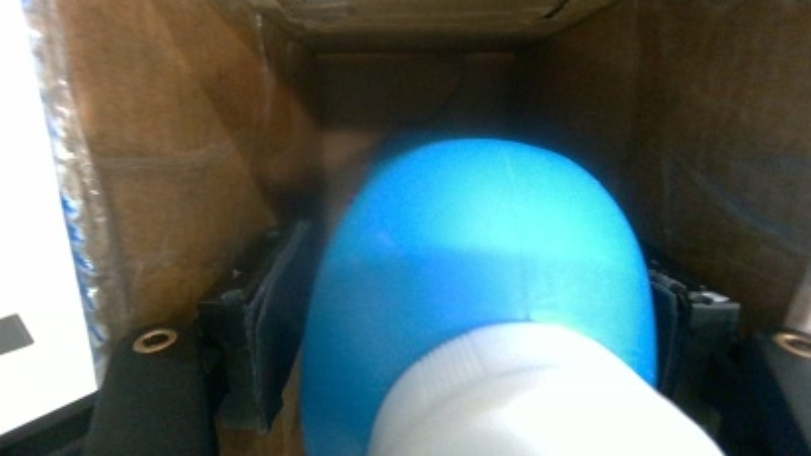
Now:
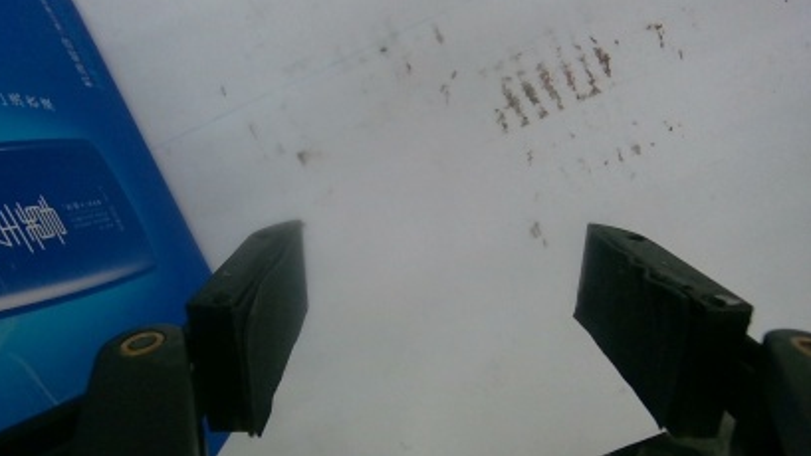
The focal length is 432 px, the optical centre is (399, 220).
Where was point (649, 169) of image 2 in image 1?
out of view
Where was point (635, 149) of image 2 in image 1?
out of view
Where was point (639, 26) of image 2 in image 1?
out of view
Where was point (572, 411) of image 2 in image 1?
out of view
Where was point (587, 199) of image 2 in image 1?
out of view
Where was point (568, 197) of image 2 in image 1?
out of view
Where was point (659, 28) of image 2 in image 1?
out of view
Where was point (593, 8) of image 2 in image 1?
out of view
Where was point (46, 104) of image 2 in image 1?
out of view
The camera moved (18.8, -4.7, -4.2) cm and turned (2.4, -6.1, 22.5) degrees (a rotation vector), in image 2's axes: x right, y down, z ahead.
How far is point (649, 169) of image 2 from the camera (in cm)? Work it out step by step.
In image 1: out of view, so can't triangulate
Estimated depth ≈ 25.4 cm
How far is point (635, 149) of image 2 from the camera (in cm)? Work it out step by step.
In image 1: out of view, so can't triangulate
Estimated depth ≈ 25.2 cm
